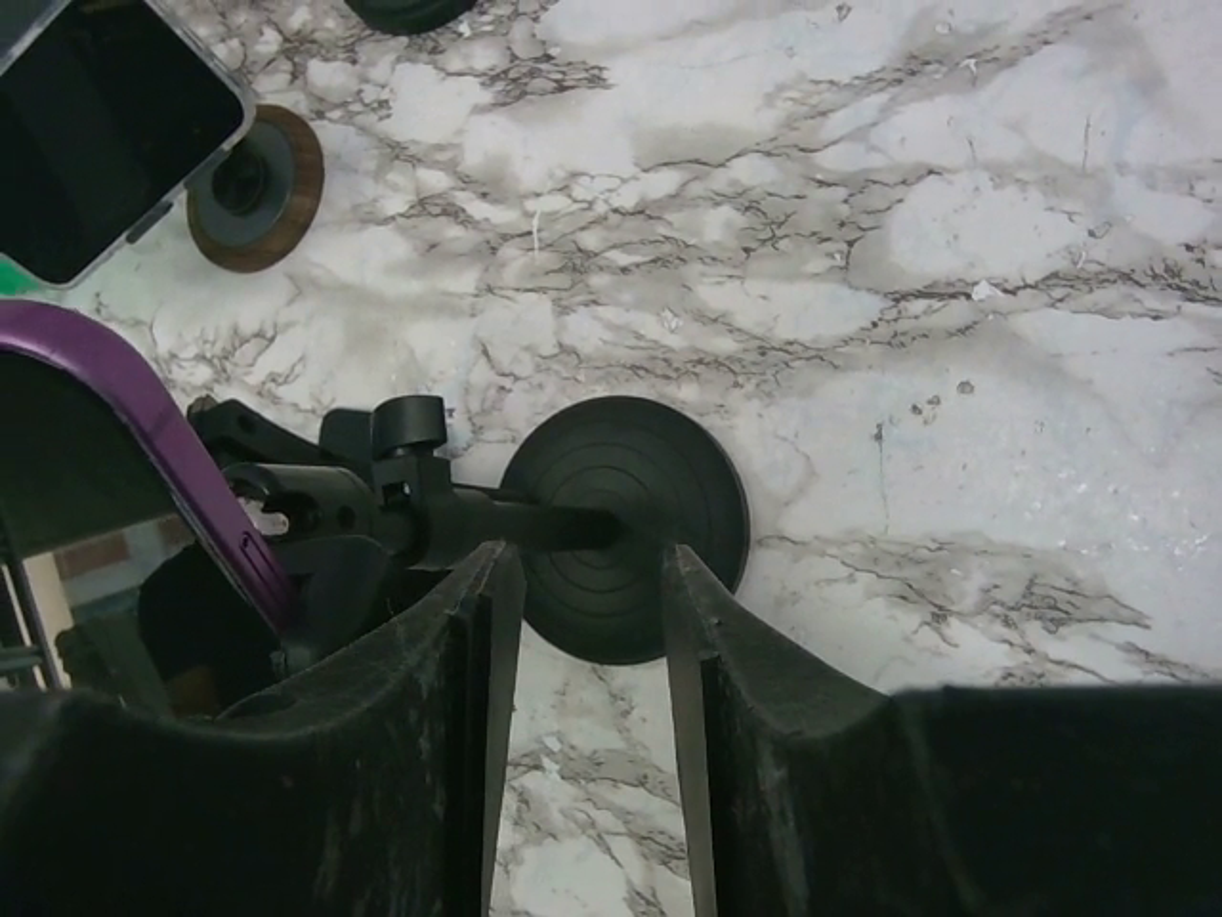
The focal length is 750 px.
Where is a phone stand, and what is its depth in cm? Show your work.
Position in the image: (252, 209)
Edges: (209, 257), (314, 134)
Size in pixels = √((314 − 209)² + (257 − 134)²) = 162 px
Physical size ≈ 9.1 cm
Depth = focal length × physical size / size in pixels = 750 × 9.1 / 162 = 42.1 cm
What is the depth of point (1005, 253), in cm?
28.0
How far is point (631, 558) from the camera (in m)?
0.307
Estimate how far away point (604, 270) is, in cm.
33.7
